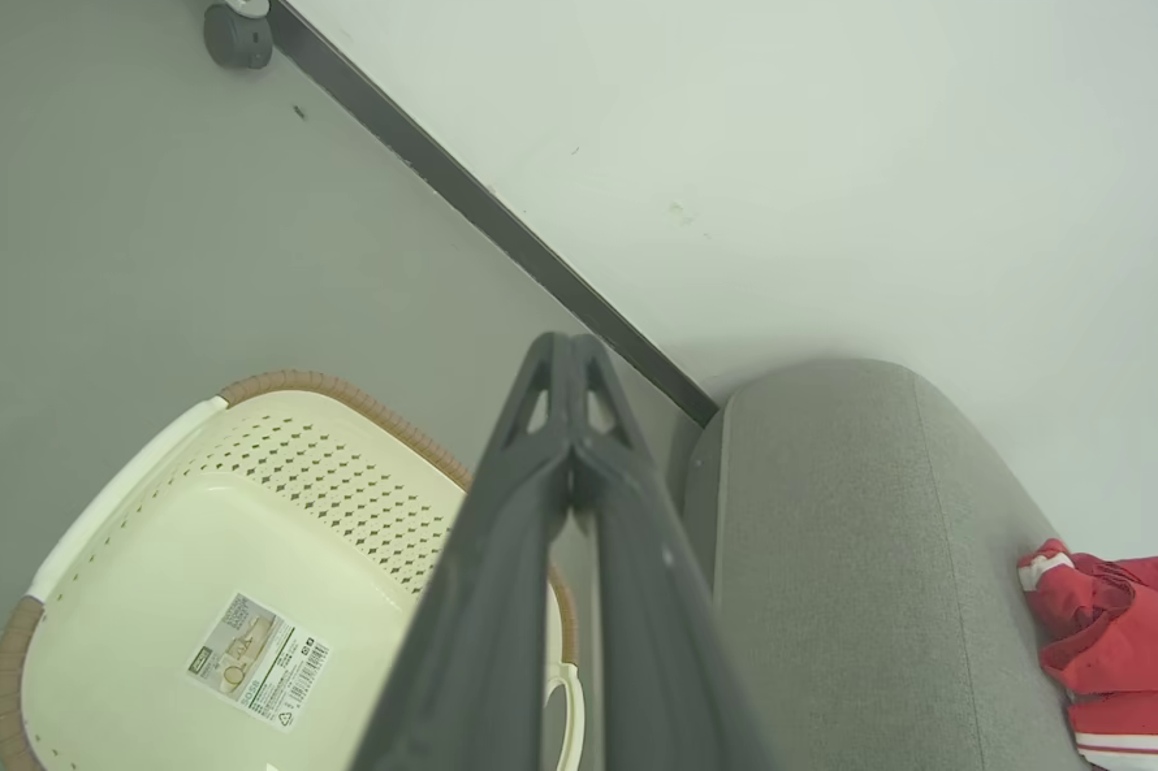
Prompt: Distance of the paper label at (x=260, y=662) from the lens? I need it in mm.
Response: Looks like 459 mm.

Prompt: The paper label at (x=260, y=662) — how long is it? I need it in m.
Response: Best guess, 0.090 m.

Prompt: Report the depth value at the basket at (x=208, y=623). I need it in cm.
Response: 44.2 cm or so.

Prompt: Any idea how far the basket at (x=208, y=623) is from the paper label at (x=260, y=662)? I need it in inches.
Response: 1.9 in

